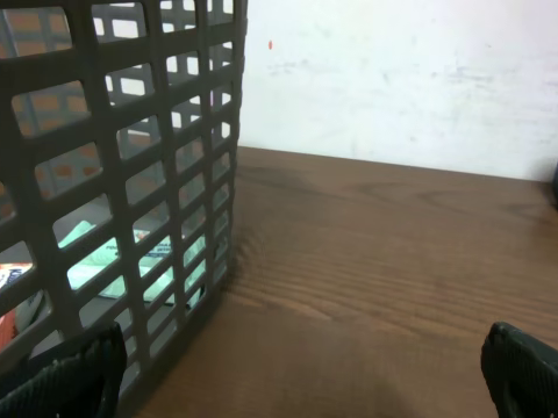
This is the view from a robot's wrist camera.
what's the real distance the point at [207, 381] to the point at [64, 314]
(in cm) Just the number.
Answer:
14.7
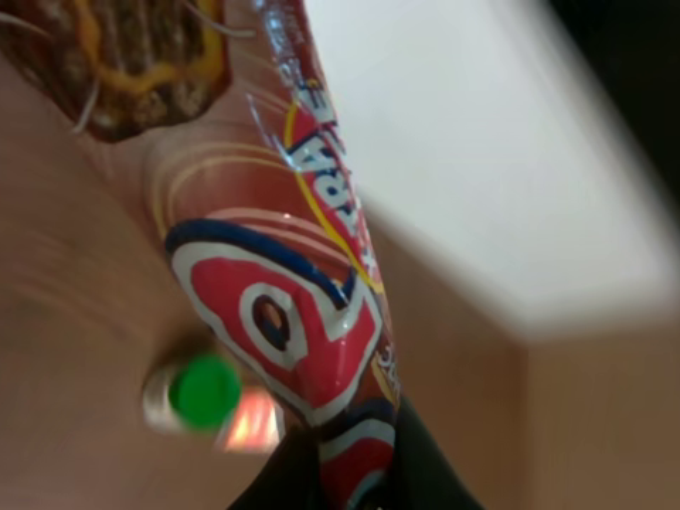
what's the real distance the point at [296, 451] to the point at [20, 94]
(in cm) Just the number.
Answer:
53.1
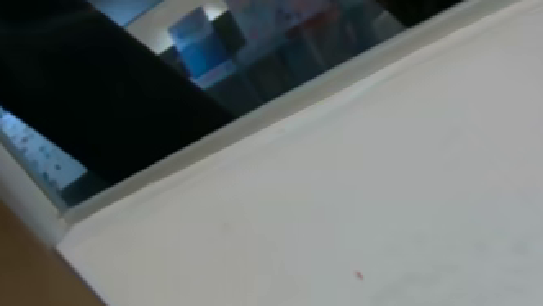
what's the real distance the point at [303, 203] to the point at [345, 67]
(in cm) Just the number.
Answer:
14.9
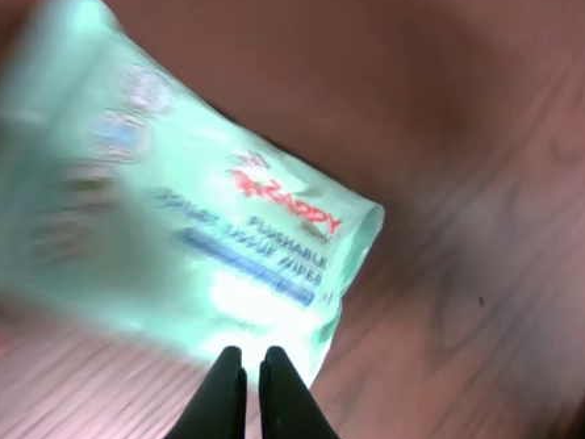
what's the real distance the point at [458, 179] to the point at [161, 153]
(in cm) Just the number.
Answer:
18.1
